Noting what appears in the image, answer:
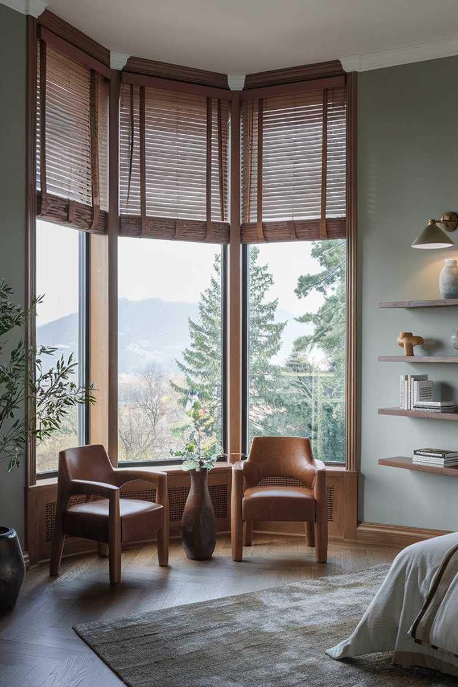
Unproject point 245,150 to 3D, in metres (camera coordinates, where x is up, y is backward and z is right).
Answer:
(1.54, -5.85, 0.13)

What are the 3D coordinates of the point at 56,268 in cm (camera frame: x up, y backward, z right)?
(53, -514, -121)

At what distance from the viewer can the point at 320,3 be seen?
463 centimetres

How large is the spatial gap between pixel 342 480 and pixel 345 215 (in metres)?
2.01

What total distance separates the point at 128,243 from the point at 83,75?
122 centimetres

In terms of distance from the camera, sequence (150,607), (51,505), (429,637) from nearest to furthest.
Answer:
(429,637) < (150,607) < (51,505)

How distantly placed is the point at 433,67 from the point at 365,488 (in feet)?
10.2

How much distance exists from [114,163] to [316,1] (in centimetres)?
183

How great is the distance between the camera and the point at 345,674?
305 centimetres

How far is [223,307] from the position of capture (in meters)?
5.86

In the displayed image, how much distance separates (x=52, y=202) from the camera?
16.1 feet

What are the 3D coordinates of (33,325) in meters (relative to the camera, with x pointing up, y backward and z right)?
(0.11, -4.71, -1.25)

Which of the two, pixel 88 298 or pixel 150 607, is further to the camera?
pixel 88 298

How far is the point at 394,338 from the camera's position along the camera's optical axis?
531 cm

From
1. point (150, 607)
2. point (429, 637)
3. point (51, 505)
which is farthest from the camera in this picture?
point (51, 505)

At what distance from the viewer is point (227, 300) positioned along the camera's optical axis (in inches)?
230

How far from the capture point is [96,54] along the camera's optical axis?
5306 millimetres

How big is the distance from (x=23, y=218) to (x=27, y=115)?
0.66 m

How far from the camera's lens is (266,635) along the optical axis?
3496 millimetres

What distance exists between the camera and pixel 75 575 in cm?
453

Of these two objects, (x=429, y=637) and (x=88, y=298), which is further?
(x=88, y=298)

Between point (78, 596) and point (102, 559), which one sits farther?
point (102, 559)

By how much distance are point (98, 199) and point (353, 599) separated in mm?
3231
